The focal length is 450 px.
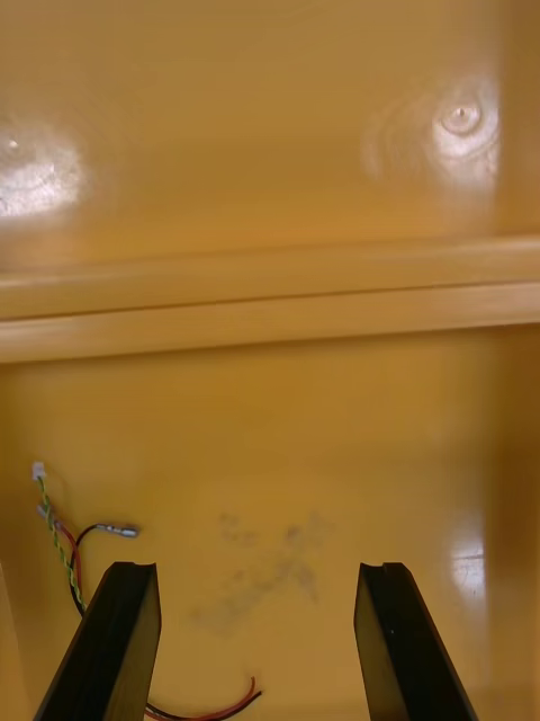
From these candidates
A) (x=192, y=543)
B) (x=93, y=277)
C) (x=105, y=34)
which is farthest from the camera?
(x=192, y=543)

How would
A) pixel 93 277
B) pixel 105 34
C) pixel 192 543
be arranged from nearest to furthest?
pixel 93 277, pixel 105 34, pixel 192 543

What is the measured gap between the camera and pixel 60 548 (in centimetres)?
23.6

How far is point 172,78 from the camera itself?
198mm

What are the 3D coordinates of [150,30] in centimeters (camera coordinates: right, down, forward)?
(-4.9, -14.6, 19.5)

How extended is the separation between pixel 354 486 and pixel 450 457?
0.173 ft

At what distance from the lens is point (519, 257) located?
0.502ft

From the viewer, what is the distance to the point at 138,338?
156mm

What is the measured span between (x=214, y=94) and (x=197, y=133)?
0.019 m

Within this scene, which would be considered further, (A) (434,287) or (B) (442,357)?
(B) (442,357)

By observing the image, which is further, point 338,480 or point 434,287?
point 338,480

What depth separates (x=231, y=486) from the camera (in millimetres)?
235

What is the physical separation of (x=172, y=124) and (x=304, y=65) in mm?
65

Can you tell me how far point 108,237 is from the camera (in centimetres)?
21.0

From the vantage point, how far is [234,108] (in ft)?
0.660

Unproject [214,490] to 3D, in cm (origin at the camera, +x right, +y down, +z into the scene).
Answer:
(-2.4, 6.9, 23.5)

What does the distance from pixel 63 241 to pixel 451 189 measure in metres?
0.186

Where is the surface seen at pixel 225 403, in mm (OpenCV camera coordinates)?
(-18, 22, 227)

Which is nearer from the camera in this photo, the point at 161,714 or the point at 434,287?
the point at 434,287

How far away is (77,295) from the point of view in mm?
154

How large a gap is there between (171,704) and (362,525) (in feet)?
0.515

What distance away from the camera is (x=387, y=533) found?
9.51 inches

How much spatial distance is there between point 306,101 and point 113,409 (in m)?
0.174
